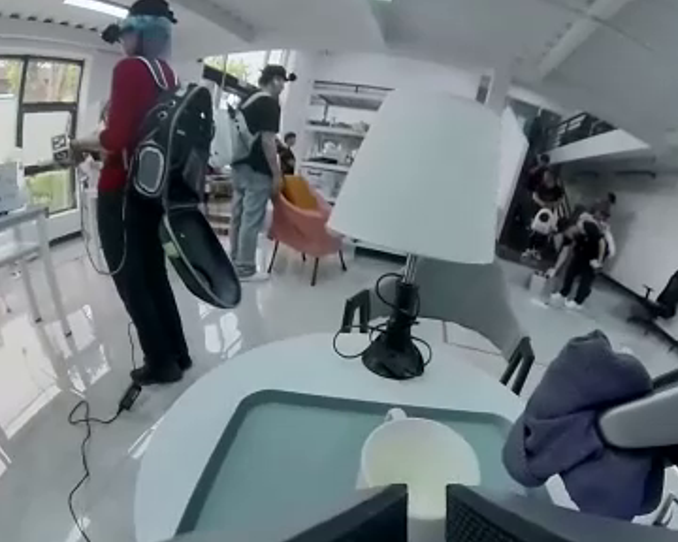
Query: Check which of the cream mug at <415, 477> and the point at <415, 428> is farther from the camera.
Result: The point at <415, 428> lies farther out.
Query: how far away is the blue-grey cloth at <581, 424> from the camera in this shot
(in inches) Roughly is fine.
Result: 4 inches or so.
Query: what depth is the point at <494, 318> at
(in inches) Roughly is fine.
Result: It's 29 inches away.
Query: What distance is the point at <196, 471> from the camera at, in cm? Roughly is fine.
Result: 23 centimetres from the camera.
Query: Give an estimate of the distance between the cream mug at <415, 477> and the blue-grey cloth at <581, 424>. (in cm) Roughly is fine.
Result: 11 centimetres or so.
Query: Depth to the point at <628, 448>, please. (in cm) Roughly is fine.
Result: Close to 7 centimetres.
